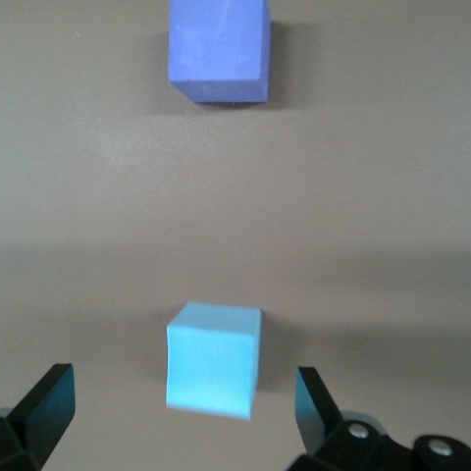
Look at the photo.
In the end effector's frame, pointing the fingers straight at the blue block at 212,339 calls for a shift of 1.1cm right and 2.0cm down.
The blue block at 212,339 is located 9.5cm from the end effector's fingertips.
